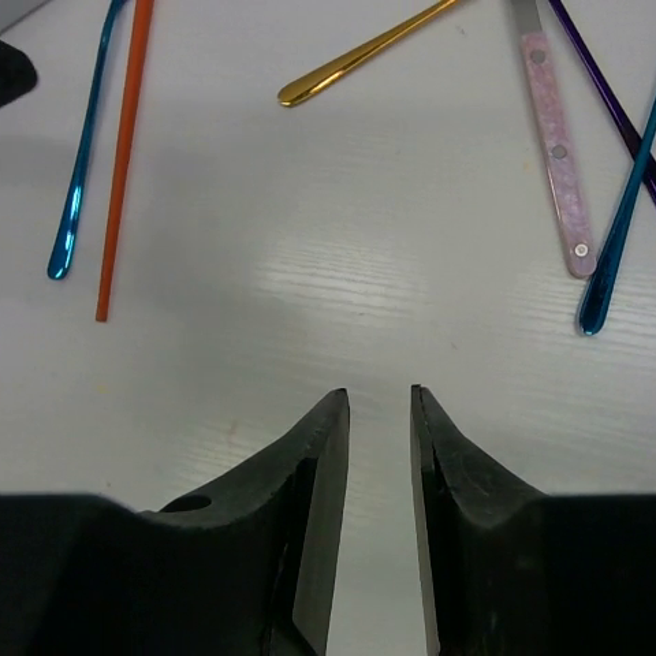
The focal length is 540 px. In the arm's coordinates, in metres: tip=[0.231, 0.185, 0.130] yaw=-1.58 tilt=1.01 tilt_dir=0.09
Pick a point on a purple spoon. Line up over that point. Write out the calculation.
Purple spoon: at (629, 135)
Where the gripper would land: (423, 401)
Error right in the picture ≈ 0.098 m
Error up in the picture ≈ 0.119 m
Picture right, in the arm's axes = (cos(yaw), sin(yaw)) = (cos(-1.58), sin(-1.58)) = (-0.009, -1.000)
Picture up, in the arm's axes = (-sin(yaw), cos(yaw)) = (1.000, -0.009)
Move = error right × picture right + error up × picture up = 0.098 × (-0.009, -1.000) + 0.119 × (1.000, -0.009) = (0.118, -0.099) m
New position = tip + move = (0.231, 0.185) + (0.118, -0.099) = (0.349, 0.086) m
Length of the move = √(0.118² + (-0.099)²) = 0.154 m
Lined up to begin with (within 0.02 m)? 0.154 ≥ 0.02, so no
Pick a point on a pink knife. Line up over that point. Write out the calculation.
Pink knife: at (559, 152)
Where the gripper would land: (423, 401)
Error right in the picture ≈ 0.066 m
Error up in the picture ≈ 0.113 m
Picture right, in the arm's axes = (cos(yaw), sin(yaw)) = (cos(-1.58), sin(-1.58)) = (-0.009, -1.000)
Picture up, in the arm's axes = (-sin(yaw), cos(yaw)) = (1.000, -0.009)
Move = error right × picture right + error up × picture up = 0.066 × (-0.009, -1.000) + 0.113 × (1.000, -0.009) = (0.112, -0.067) m
New position = tip + move = (0.231, 0.185) + (0.112, -0.067) = (0.343, 0.118) m
Length of the move = √(0.112² + (-0.067)²) = 0.131 m
Lined up to begin with (within 0.02 m)? 0.131 ≥ 0.02, so no
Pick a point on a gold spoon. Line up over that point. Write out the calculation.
Gold spoon: at (366, 53)
Where the gripper would land: (423, 401)
Error right in the picture ≈ -0.025 m
Error up in the picture ≈ 0.172 m
Picture right, in the arm's axes = (cos(yaw), sin(yaw)) = (cos(-1.58), sin(-1.58)) = (-0.009, -1.000)
Picture up, in the arm's axes = (-sin(yaw), cos(yaw)) = (1.000, -0.009)
Move = error right × picture right + error up × picture up = -0.025 × (-0.009, -1.000) + 0.172 × (1.000, -0.009) = (0.172, 0.023) m
New position = tip + move = (0.231, 0.185) + (0.172, 0.023) = (0.403, 0.208) m
Length of the move = √(0.172² + 0.023²) = 0.174 m
Lined up to begin with (within 0.02 m)? 0.174 ≥ 0.02, so no
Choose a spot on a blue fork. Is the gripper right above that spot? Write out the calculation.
Blue fork: at (88, 135)
Where the gripper would land: (423, 401)
Error right in the picture ≈ -0.176 m
Error up in the picture ≈ 0.141 m
Picture right, in the arm's axes = (cos(yaw), sin(yaw)) = (cos(-1.58), sin(-1.58)) = (-0.009, -1.000)
Picture up, in the arm's axes = (-sin(yaw), cos(yaw)) = (1.000, -0.009)
Move = error right × picture right + error up × picture up = -0.176 × (-0.009, -1.000) + 0.141 × (1.000, -0.009) = (0.143, 0.175) m
New position = tip + move = (0.231, 0.185) + (0.143, 0.175) = (0.374, 0.360) m
Length of the move = √(0.143² + 0.175²) = 0.226 m
Lined up (within 0.02 m)? 0.226 ≥ 0.02, so no
